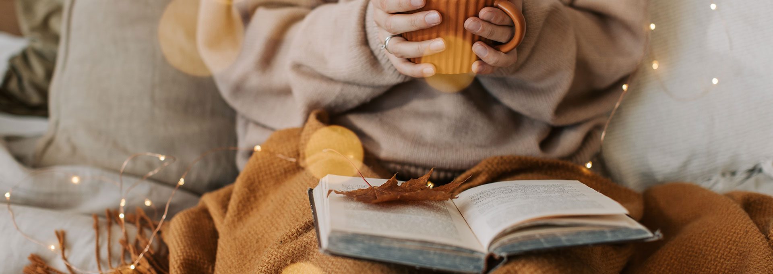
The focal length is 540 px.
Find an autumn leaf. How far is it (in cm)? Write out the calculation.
Position in the image: (404, 190)
Opposite edges: (328, 194), (465, 179)
Apparent span = sqrt((465 - 328)^2 + (194 - 179)^2) = 138 px
True span: about 11.5 cm
Depth = focal length * true span / apparent span = 540 * 11.5 / 138 = 45.0 cm
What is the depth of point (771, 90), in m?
0.614
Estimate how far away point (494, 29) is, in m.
0.471
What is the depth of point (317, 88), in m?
0.657
